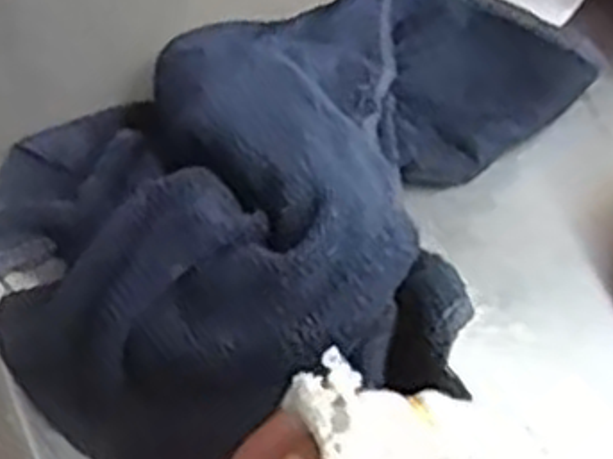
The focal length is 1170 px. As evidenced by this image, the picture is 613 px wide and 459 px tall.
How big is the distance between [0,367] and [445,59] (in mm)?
180

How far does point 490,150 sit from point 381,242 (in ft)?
0.319

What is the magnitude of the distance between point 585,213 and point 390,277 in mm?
114

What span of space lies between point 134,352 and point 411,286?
79 mm

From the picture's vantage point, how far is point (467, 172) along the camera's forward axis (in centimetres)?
38.4

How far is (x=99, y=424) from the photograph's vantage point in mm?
328

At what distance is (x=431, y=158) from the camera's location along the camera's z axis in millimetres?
377

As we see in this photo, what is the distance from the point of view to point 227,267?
307mm

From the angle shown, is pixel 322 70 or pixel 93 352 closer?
pixel 93 352

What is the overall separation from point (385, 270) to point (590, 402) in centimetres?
9.8

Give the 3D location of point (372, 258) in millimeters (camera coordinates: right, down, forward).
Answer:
(17, 8, 302)

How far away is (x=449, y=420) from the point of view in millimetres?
246

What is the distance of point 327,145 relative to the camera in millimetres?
313

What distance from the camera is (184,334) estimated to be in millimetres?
314

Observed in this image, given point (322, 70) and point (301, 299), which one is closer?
point (301, 299)

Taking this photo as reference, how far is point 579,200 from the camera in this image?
0.394 m

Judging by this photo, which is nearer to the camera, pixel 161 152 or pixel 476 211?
pixel 161 152

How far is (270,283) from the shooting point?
11.95 inches

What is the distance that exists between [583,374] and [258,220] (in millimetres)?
122

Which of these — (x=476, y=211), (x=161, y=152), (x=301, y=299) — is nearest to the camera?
(x=301, y=299)

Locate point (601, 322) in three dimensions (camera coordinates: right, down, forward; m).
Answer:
(0.092, 0.030, 0.377)

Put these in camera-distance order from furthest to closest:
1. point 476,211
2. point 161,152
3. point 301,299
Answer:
point 476,211
point 161,152
point 301,299

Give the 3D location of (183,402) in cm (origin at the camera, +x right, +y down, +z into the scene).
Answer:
(-3.4, 4.8, 31.8)
